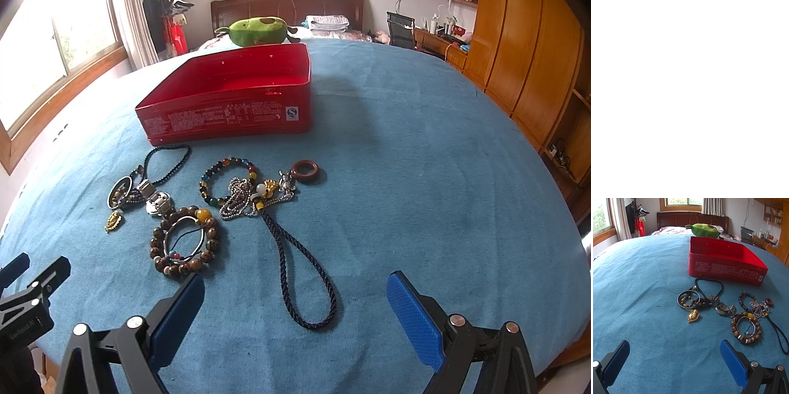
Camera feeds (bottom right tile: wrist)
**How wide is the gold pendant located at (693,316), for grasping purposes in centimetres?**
2.4 centimeters.

